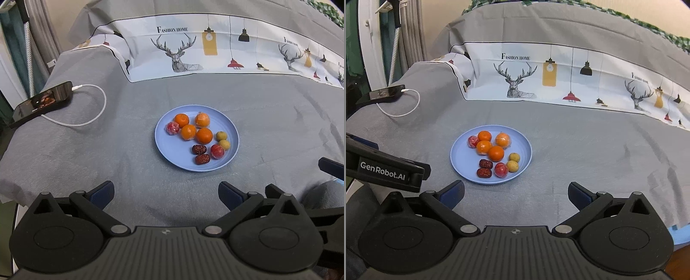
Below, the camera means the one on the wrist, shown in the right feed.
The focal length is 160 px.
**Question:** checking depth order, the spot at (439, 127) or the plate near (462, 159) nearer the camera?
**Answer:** the plate near (462, 159)

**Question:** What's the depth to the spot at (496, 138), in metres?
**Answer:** It's roughly 0.411 m from the lens.

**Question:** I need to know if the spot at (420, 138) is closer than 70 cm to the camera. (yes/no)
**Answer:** Yes.

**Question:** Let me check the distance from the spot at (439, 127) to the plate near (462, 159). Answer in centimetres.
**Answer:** 15.9 cm

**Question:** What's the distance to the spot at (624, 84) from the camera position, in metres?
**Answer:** About 0.600 m from the camera.

